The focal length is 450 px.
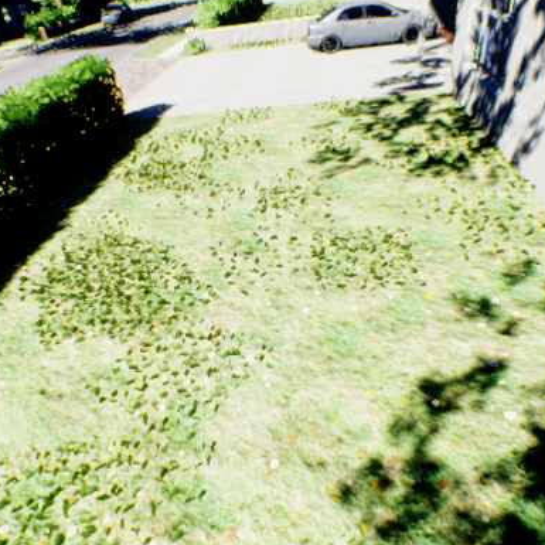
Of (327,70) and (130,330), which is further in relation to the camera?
(327,70)

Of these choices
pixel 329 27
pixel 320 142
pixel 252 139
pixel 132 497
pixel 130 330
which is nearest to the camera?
pixel 132 497

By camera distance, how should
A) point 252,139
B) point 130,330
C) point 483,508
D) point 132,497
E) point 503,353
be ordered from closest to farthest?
point 483,508
point 132,497
point 503,353
point 130,330
point 252,139

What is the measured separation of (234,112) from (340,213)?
271 inches

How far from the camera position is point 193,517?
3.58m

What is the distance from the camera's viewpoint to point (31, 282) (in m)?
6.55

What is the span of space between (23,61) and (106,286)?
29.0 metres

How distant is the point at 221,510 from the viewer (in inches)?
142

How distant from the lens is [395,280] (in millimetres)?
5892

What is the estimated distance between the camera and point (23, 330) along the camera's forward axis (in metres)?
5.71

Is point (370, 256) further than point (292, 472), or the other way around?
point (370, 256)

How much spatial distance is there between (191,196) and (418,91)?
7.69 metres

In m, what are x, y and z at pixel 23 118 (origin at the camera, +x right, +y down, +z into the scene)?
(-4.96, -3.07, 8.68)

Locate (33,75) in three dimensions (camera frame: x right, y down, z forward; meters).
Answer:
(-12.48, -10.26, 22.82)

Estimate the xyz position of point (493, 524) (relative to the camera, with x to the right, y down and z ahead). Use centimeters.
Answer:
(160, 184, 341)

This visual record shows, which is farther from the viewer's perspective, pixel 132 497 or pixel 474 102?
pixel 474 102

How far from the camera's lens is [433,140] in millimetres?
9625

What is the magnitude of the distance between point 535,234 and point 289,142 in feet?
18.8

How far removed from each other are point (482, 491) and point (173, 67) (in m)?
20.7

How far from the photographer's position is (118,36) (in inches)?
1320

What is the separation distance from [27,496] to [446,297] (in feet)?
15.9

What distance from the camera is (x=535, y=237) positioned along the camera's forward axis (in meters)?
6.35

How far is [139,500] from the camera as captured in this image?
12.2 ft
